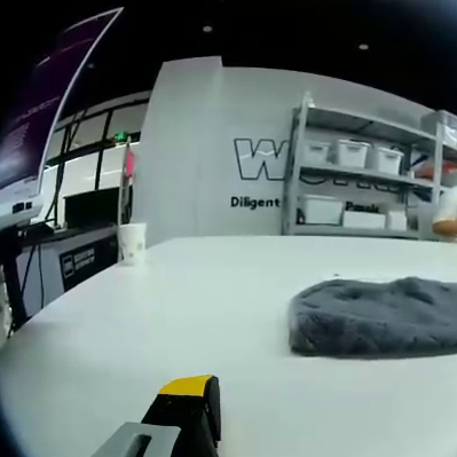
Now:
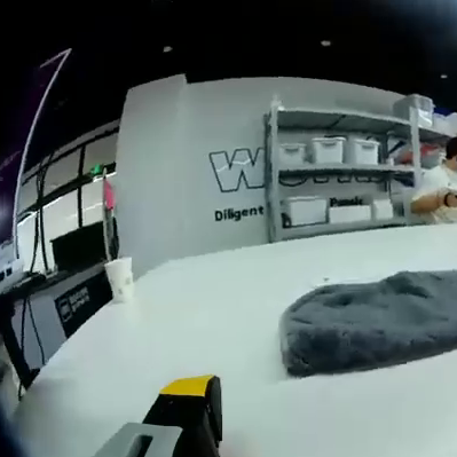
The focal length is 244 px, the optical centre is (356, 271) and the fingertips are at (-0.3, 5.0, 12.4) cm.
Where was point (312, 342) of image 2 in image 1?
[320, 324]
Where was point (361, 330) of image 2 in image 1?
[367, 321]
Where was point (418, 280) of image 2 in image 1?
[426, 287]
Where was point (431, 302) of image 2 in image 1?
[436, 308]
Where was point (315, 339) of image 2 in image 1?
[323, 322]
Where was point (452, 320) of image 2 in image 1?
[455, 326]
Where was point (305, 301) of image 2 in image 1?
[315, 290]
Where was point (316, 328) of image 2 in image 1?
[325, 313]
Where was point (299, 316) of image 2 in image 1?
[309, 302]
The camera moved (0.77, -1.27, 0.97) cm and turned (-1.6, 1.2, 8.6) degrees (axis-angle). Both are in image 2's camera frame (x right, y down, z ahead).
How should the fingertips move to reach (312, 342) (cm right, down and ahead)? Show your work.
Same point in image 1: (320, 324)
Lens distortion: too large to triangulate
Depth ≈ 17.4 cm
Right of the camera ≈ -3.3 cm
Down from the camera ≈ 5.3 cm
Offset = (right, down, depth) - fingertips = (-3.3, 5.3, 17.4) - (-0.3, 5.0, 12.4) = (-3.0, 0.3, 5.0) cm
Would closing now pinch that exact spot? no
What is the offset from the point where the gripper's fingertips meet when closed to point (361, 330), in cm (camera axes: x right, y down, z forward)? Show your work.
Same point in image 1: (367, 321)
Lens distortion: small
Corrected for the turn = (367, 321) rotated by (1.6, -1.2, -8.6) degrees = (369, 312)
Shift in y = 312 - 330 = -18 px
Pixels from centre = 312 - 271 = 41 px
Depth = (focal length · move down - pixels from centre · move ahead) / shift = (244 · (-1.27) - 41 · 0.97) / (-18) = (-309.88 - 39.77) / (-18) = -349.65 / (-18) = 19.4 cm
Right of the camera = (x - centre x) · depth / focal length = (361 - 356) · 19.4 / 244 = 0.4 cm
Down from the camera = (y - centre y) · depth / focal length = (330 - 271) · 19.4 / 244 = 4.7 cm
Offset = (right, down, depth) - fingertips = (0.4, 4.7, 19.4) - (-0.3, 5.0, 12.4) = (0.7, -0.3, 7.0) cm
Would closing now pinch that exact spot? no
